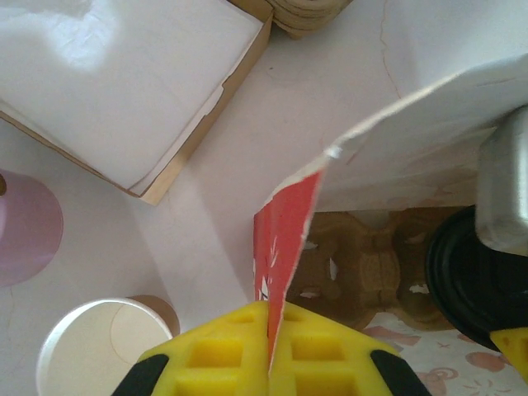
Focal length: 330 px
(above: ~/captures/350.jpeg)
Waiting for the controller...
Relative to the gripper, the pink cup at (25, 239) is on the left.
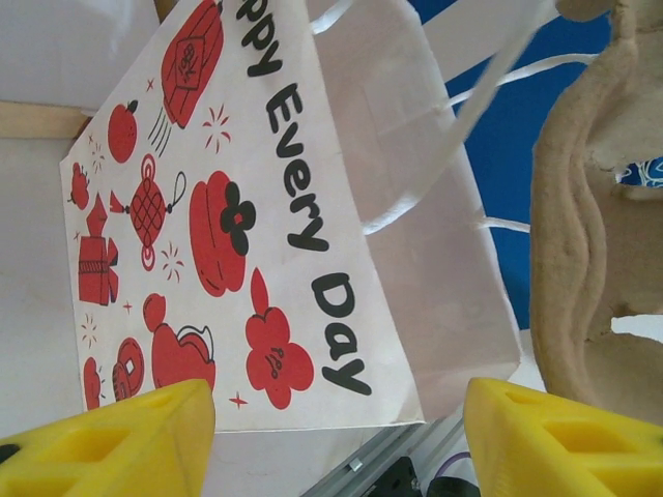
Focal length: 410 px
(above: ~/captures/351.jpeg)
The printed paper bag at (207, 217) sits eleven centimetres from the gripper's fingertips.
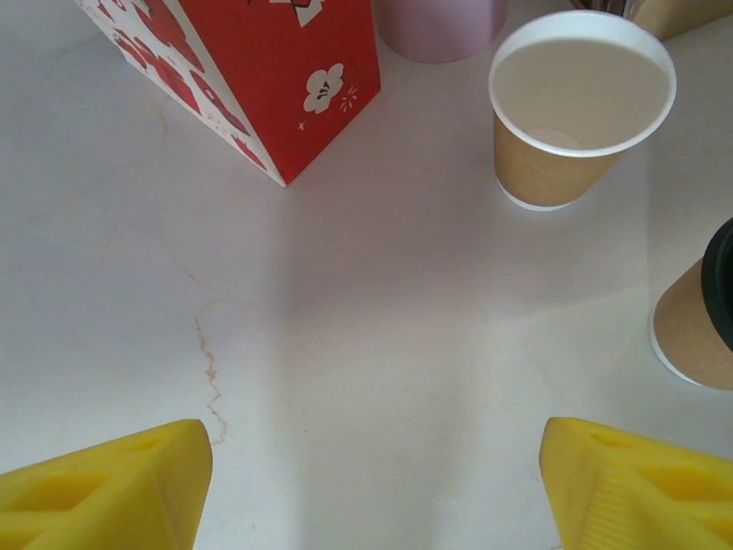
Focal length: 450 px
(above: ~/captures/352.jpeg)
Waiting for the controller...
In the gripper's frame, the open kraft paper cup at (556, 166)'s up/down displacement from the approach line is two centimetres up.
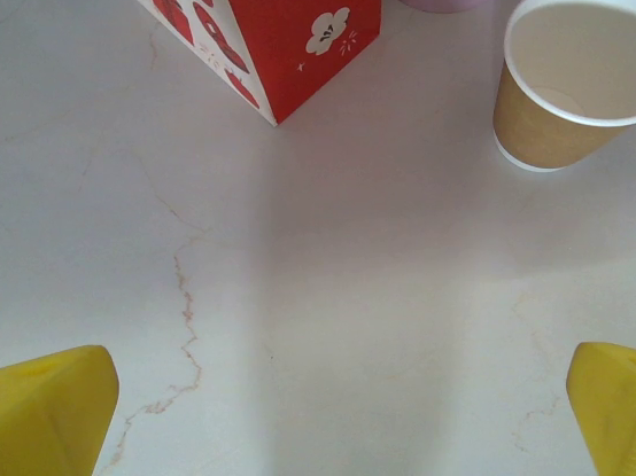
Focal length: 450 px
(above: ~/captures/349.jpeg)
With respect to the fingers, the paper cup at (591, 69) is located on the right.
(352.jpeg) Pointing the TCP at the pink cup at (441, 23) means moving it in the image up.
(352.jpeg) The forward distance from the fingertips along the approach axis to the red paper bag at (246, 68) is nineteen centimetres.
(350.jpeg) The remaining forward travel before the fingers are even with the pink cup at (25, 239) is fourteen centimetres.
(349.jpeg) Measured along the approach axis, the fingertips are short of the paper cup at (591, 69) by twenty-one centimetres.
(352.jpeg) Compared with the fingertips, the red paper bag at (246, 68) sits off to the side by seven centimetres left.
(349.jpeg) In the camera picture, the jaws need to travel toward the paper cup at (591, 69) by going up.
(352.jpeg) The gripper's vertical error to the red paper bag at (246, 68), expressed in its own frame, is seven centimetres up.
